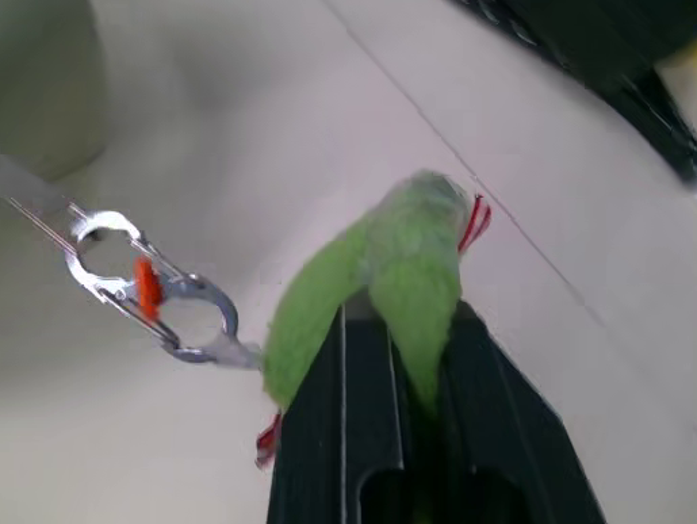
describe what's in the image A black gripper is over a fuzzy green toy with red bits and a silver clasp attached, on a pale surface with dark objects in the top right corner.
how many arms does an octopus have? An octopus has eight arms.
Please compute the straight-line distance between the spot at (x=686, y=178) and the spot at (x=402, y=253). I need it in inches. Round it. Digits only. 17
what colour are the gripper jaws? Black
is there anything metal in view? Yes, a silver clasp
